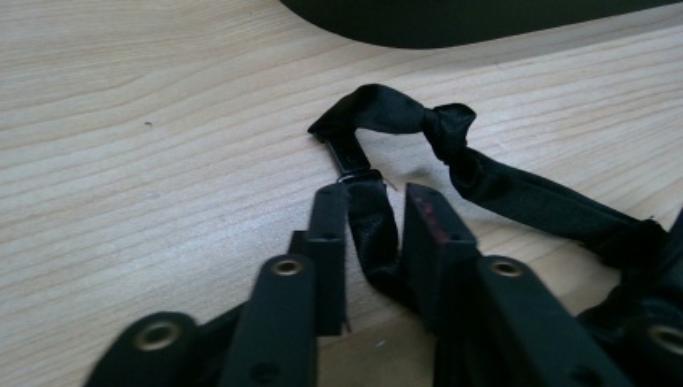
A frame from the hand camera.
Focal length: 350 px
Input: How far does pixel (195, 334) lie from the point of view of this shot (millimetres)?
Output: The depth of pixel (195, 334) is 57mm.
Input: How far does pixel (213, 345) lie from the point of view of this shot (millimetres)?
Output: The depth of pixel (213, 345) is 61mm.
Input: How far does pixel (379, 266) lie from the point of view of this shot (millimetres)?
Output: The depth of pixel (379, 266) is 97mm.
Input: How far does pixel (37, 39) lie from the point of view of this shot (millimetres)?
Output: The depth of pixel (37, 39) is 145mm.
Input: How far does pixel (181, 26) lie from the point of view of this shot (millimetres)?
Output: The depth of pixel (181, 26) is 153mm.
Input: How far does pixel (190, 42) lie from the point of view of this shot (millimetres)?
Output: The depth of pixel (190, 42) is 149mm.
